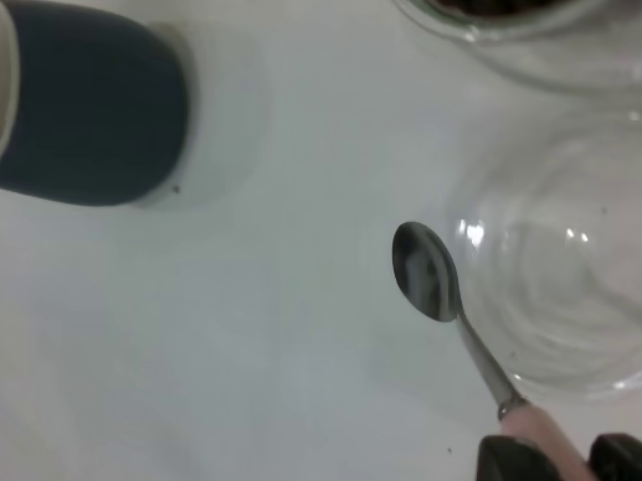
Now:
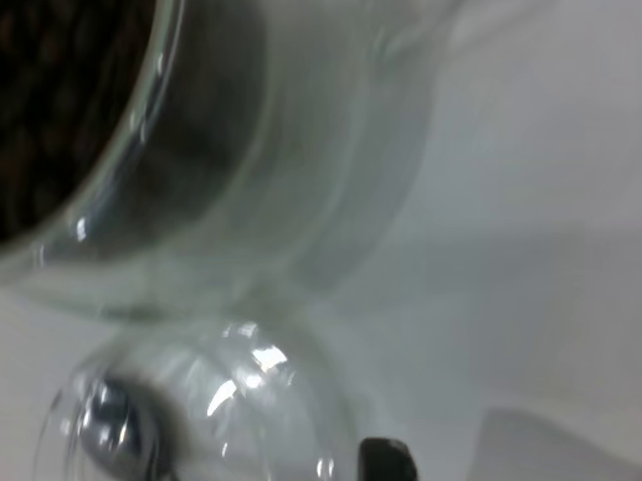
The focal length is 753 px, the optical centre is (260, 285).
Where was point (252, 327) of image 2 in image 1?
[635, 110]
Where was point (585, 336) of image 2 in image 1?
out of view
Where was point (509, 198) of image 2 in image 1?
out of view
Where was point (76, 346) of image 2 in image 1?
[441, 127]
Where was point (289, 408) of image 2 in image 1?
out of view
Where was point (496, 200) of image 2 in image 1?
out of view
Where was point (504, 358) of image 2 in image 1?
out of view
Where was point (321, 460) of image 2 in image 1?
out of view
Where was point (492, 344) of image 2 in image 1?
out of view
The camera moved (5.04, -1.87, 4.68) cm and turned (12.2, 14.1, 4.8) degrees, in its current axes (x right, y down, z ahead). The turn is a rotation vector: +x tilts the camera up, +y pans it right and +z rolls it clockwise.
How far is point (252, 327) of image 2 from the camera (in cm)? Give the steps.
Same point in image 1: (635, 110)
Lens distortion: small
Without the rotation = (635, 110) rotated by (-12.2, -14.1, -4.8) degrees = (411, 261)
Shift in x = 411 − 252 = 159 px
Pixels from centre = 411 − 260 = 151 px
Depth = (focal length × move right − pixels from centre × move ahead) / shift = (753 × 5.04 − 151 × 4.68) / 159 = (3795.12 − 706.68) / 159 = 3088.44 / 159 = 19.4 cm
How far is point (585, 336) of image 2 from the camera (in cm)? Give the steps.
Same point in image 1: out of view, so can't triangulate
Depth ≈ 15.6 cm
